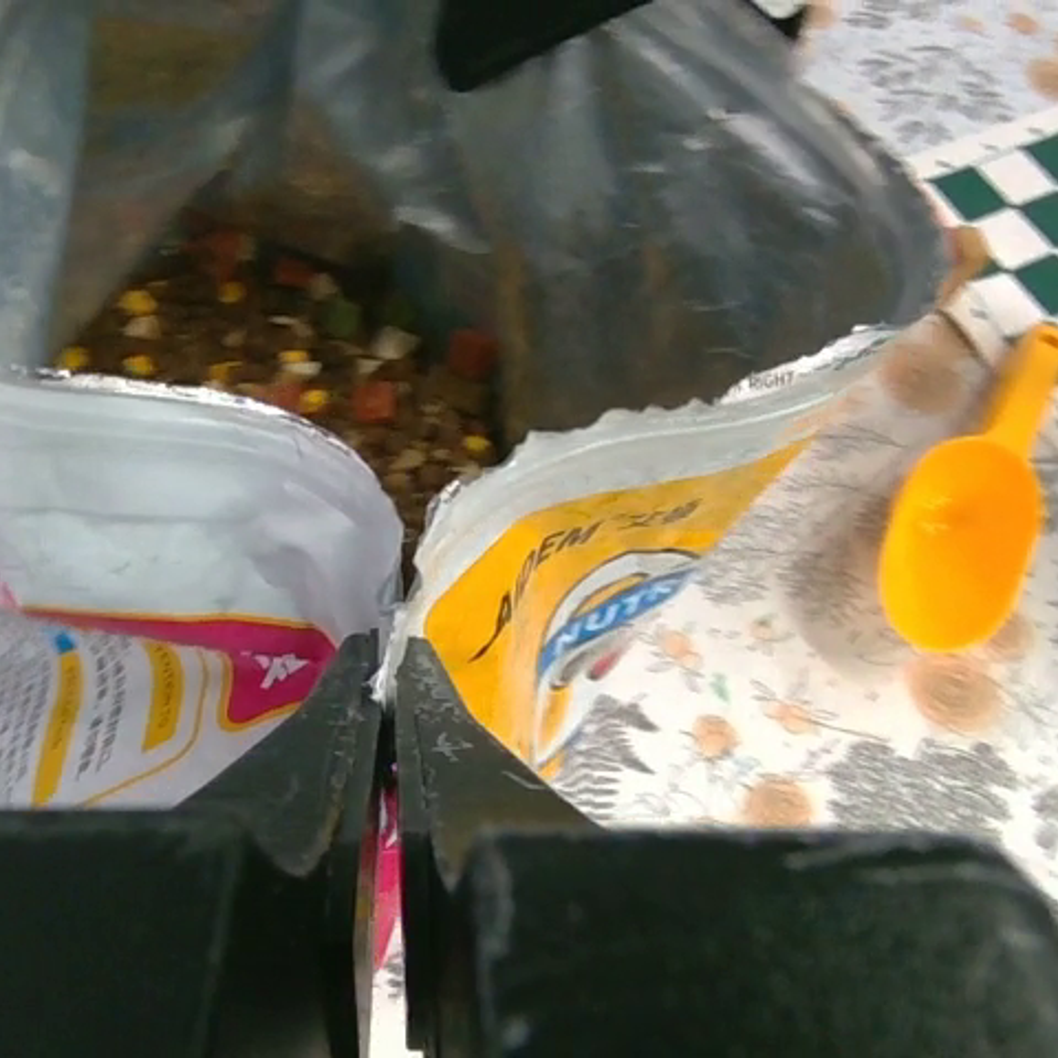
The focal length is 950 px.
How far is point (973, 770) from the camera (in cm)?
41.2
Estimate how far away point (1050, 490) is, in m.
0.475
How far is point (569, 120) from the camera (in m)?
0.234
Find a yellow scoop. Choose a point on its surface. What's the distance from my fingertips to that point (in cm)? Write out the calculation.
Where the fingertips would meet: at (387, 658), depth ≈ 14.9 cm
Yellow scoop: at (970, 505), depth ≈ 44.2 cm
Forward = object depth - fingertip depth = 44.2 - 14.9 = 29.3 cm
Right of the fingertips ≈ 27.0 cm
Down from the fingertips ≈ -3.4 cm
Straight-line distance = √(forward² + right² + down²) = √(29.3² + 27.0² + (-3.4)²) = 40.0 cm
